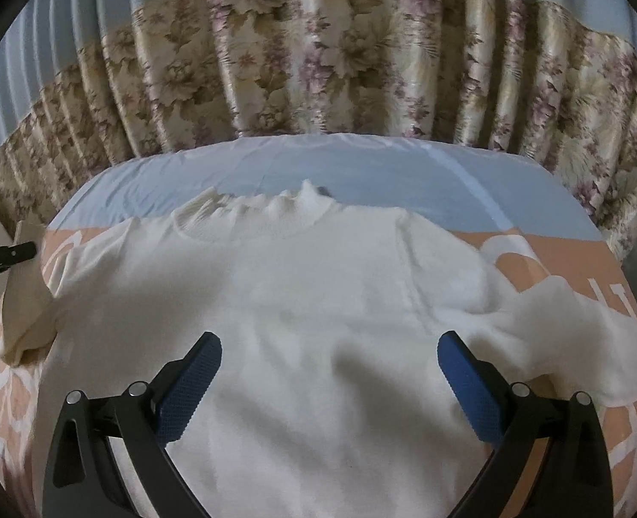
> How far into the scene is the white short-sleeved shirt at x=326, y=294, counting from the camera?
about 19.3 centimeters
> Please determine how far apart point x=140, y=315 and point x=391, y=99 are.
about 63.3 centimeters
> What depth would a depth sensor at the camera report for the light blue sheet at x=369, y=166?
about 33.5 centimeters
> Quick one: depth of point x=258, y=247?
about 23.6 centimeters
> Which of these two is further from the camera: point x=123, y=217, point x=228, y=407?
point x=123, y=217
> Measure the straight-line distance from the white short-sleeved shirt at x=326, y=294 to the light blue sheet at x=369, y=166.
about 21.7 centimeters
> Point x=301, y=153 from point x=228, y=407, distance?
about 34.7 centimeters
